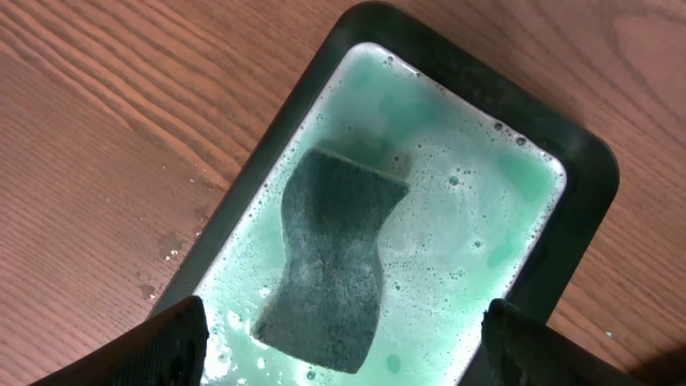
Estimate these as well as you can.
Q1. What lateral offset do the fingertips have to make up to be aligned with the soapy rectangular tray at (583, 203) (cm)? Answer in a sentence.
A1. Measured sideways from the fingers, the position of the soapy rectangular tray at (583, 203) is 14.6 centimeters to the right.

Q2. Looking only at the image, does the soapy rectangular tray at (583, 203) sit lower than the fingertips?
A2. No.

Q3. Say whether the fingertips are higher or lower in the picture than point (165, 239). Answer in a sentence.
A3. In the picture, the fingertips appear lower than point (165, 239).

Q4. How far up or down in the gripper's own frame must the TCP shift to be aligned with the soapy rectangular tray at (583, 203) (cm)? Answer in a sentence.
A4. For the arm to point straight at the soapy rectangular tray at (583, 203), its up/down shift in the gripper's own frame is 2.6 centimeters down.

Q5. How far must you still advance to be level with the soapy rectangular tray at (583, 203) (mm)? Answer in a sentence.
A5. The along-axis distance from the fingertips to the soapy rectangular tray at (583, 203) works out to 117 millimeters.

